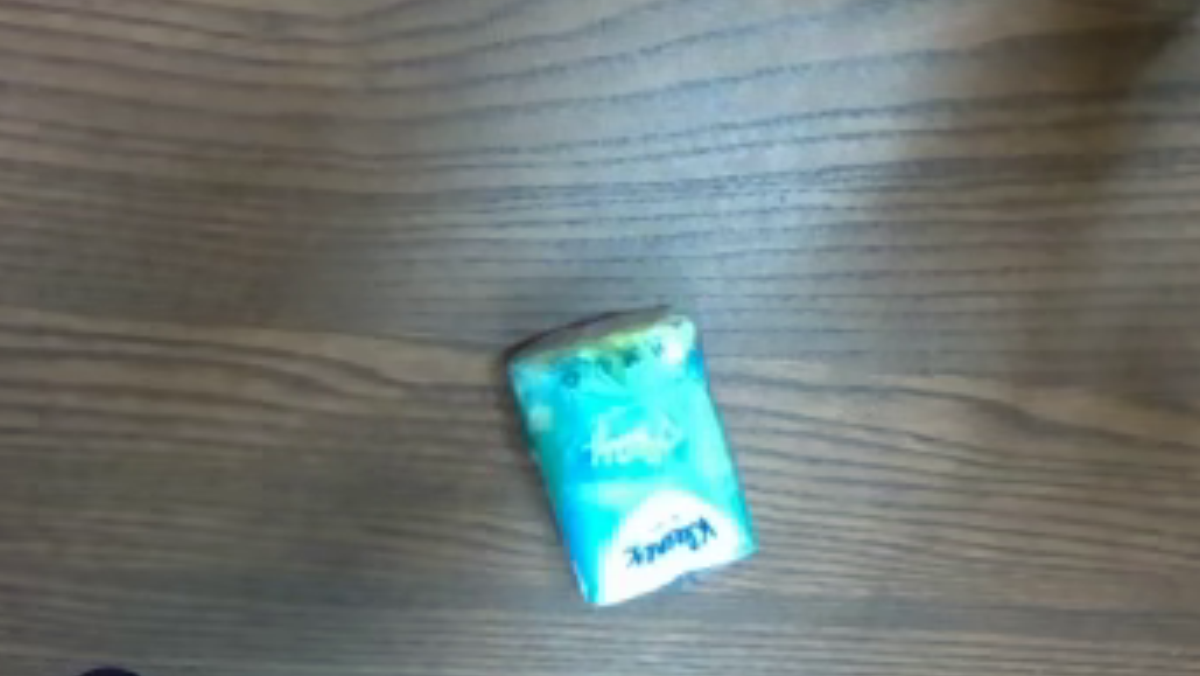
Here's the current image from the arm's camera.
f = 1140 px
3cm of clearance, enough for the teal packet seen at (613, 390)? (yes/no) no
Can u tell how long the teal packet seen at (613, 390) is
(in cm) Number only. 7.7
